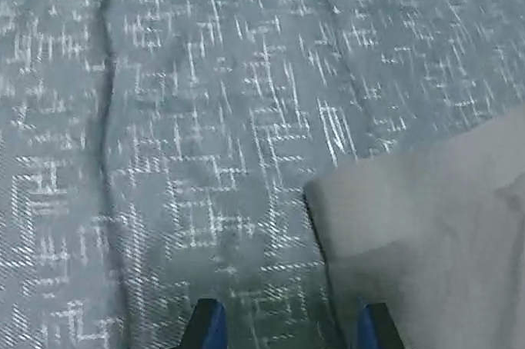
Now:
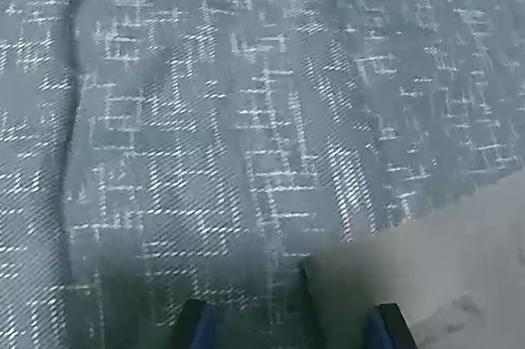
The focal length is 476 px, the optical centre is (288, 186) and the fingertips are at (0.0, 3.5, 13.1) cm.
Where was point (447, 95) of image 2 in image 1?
[425, 61]
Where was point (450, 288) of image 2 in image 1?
[428, 217]
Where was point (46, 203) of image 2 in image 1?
[92, 156]
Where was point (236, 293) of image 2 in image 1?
[245, 220]
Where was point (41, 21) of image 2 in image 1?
[79, 19]
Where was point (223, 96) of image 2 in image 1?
[230, 69]
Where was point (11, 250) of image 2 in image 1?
[64, 191]
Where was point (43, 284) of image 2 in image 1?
[90, 215]
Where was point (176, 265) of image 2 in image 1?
[196, 199]
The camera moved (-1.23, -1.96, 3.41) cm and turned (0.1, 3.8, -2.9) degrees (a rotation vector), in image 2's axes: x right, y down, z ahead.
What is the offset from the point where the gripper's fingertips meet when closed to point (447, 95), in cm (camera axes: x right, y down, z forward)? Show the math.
Match in image 1: (425, 61)
Lens distortion: small
Without the rotation = (425, 61) rotated by (-0.1, -3.8, 2.9) degrees = (397, 70)
Disparity in x = 397 - 447 = -50 px
Pixels from centre = 397 - 288 = 109 px
Depth = (focal length * move right - pixels from centre * move ahead) / disparity = (476 * (-1.23) - 109 * 3.41) / (-50) = (-585.48 - 371.69) / (-50) = -957.17 / (-50) = 19.1 cm
Right of the camera ≈ 6.7 cm
Down from the camera ≈ -3.9 cm
From the fingertips = (right, down, depth) - fingertips = (6.7, -3.9, 19.1) - (0.0, 3.5, 13.1) = (6.7, -7.4, 6.0) cm
If I closed now, would that point be between the fingertips? no
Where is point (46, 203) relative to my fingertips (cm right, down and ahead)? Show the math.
Match in image 1: (92, 156)
Lens distortion: too large to triangulate
Depth by eye ≈ 12.4 cm
Right of the camera ≈ -6.9 cm
Down from the camera ≈ 0.5 cm
From the fingertips = (right, down, depth) - fingertips = (-6.9, 0.5, 12.4) - (0.0, 3.5, 13.1) = (-6.9, -3.0, -0.7) cm
If I closed now, would that point be between the fingertips? no
